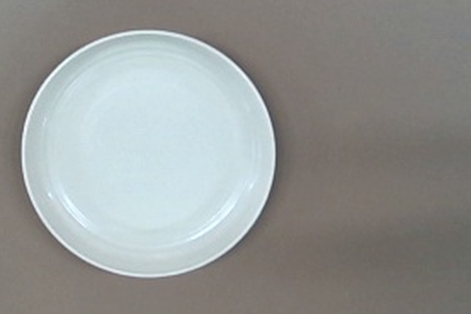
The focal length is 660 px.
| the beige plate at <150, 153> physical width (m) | 0.200 |
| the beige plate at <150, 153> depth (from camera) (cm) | 53.7 |
